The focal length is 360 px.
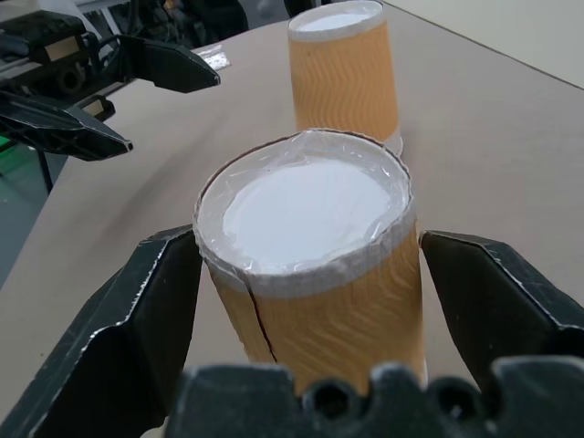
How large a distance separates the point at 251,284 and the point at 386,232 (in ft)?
0.097

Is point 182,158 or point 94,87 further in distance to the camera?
point 182,158

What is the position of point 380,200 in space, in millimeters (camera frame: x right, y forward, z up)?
(22, 84, 4)

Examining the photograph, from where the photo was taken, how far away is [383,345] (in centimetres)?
8.2

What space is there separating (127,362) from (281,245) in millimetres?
36

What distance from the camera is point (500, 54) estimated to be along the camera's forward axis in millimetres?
317

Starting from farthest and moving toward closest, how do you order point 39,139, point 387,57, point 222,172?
point 387,57 > point 39,139 > point 222,172

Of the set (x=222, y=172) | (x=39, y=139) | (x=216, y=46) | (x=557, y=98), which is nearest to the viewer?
(x=222, y=172)

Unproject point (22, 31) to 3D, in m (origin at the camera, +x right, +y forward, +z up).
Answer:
(-0.136, 0.184, 0.097)

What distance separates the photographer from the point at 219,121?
0.338 m

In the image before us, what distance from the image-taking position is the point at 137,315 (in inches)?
2.39

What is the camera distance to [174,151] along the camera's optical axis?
0.312 metres

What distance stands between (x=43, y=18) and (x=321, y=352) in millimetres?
228

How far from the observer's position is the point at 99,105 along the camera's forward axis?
8.91 inches

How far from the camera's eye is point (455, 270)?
8.7 centimetres

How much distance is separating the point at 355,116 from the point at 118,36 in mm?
158

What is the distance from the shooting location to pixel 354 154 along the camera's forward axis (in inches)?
3.98

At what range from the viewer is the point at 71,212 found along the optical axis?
274mm

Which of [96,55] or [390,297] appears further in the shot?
[96,55]

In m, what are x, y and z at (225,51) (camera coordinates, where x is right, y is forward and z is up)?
(-0.089, 0.521, 0.243)

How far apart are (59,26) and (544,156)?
277mm

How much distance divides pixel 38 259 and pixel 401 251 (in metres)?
0.249

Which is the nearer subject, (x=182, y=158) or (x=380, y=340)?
(x=380, y=340)
